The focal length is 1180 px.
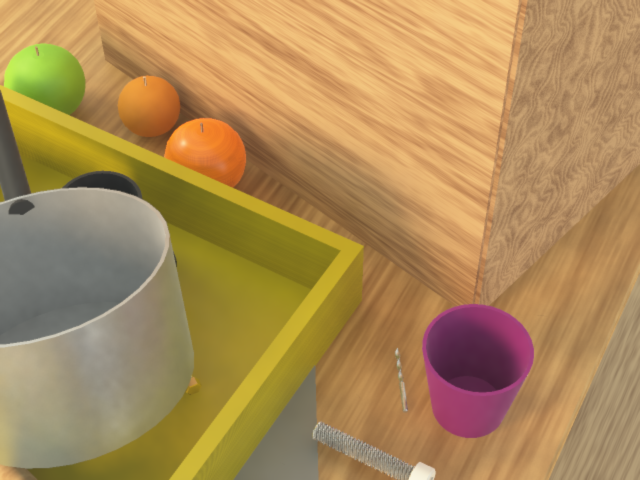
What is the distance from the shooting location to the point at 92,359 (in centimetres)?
80.8

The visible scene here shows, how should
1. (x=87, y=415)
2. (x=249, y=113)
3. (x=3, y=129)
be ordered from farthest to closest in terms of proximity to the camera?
1. (x=249, y=113)
2. (x=3, y=129)
3. (x=87, y=415)

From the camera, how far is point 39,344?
786mm

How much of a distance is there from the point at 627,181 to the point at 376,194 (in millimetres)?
269

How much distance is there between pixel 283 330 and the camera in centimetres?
92.6

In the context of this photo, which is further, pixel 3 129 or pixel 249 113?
pixel 249 113

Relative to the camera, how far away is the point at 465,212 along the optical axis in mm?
941

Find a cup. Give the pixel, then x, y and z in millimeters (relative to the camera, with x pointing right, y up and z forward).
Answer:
[475,365], at (128, -103, 972)

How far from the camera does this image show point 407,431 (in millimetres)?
953

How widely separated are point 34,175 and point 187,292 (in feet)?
0.696

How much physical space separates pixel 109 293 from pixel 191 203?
0.370ft

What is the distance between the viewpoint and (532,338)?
1.011 metres

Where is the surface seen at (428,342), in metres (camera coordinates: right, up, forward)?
(0.084, -0.080, 0.918)

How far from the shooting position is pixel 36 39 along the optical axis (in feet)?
4.158

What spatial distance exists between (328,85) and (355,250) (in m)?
0.138

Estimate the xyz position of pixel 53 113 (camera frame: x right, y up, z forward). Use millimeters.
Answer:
(-245, 116, 1085)

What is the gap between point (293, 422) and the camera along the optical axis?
956 mm

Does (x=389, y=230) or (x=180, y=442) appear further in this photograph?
(x=389, y=230)
